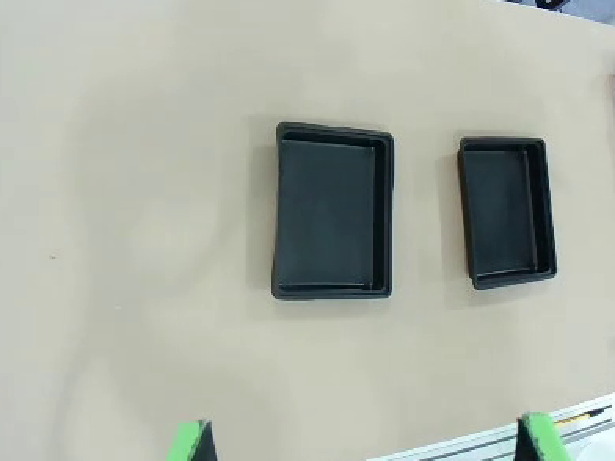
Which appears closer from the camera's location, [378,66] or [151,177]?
[151,177]

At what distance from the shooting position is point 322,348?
639mm

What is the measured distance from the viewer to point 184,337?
23.40 inches

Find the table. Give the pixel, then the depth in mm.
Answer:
[101, 265], 571 mm

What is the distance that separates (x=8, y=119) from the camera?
54.2 cm

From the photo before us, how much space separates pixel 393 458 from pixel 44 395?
0.522 meters

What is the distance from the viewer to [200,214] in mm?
602

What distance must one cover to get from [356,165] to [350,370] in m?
0.241

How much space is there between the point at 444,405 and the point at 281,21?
0.514 m

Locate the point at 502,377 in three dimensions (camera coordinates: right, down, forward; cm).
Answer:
(26.1, 19.7, 71.2)

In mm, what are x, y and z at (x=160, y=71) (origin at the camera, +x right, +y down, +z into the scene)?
(-163, -174, 592)

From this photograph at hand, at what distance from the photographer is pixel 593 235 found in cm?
76.5

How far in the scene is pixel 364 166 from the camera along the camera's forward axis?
2.158 ft

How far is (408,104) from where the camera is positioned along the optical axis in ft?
2.226

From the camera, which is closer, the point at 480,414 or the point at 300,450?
the point at 300,450

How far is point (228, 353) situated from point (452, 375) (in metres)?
0.288

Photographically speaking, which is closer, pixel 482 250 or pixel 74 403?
pixel 74 403

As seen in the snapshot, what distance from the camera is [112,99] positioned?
576 mm
